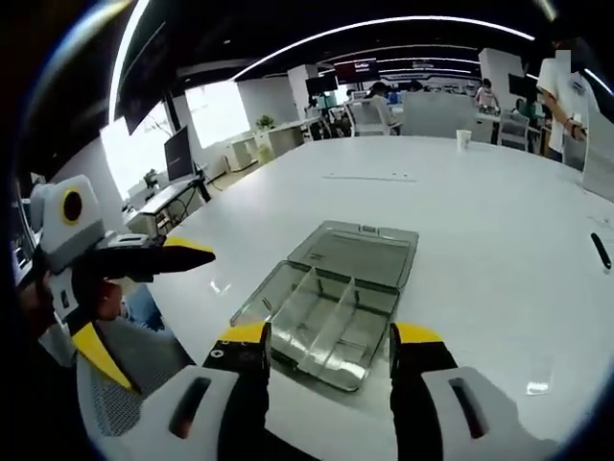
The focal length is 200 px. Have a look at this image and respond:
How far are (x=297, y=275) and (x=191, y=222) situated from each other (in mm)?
569

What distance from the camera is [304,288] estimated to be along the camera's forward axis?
0.23 m

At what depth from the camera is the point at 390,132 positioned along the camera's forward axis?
1.91m

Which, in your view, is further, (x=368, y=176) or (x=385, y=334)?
(x=368, y=176)

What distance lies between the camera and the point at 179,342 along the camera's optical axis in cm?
23.0

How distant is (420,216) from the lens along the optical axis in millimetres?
361

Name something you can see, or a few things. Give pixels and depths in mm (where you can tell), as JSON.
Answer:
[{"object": "paper cup", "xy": [463, 139], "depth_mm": 618}, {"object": "white table", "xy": [481, 221], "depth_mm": 303}, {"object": "black pen", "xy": [602, 250]}, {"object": "clear plastic box", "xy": [321, 318]}]

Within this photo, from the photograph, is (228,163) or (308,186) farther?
(228,163)

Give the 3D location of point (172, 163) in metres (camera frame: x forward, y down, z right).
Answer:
(0.774, -0.349, -0.773)

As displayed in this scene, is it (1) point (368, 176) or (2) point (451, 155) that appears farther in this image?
(2) point (451, 155)

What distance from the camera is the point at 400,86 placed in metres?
4.24

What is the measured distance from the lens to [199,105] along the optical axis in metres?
3.49

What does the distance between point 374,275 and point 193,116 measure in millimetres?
5317

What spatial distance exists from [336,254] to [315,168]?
1.703 ft

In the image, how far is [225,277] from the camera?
34.2 centimetres

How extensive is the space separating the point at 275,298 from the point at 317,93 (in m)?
4.21

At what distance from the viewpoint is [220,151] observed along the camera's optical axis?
4243 millimetres

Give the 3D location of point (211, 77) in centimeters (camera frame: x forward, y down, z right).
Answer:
(334.3, -387.6, -280.4)
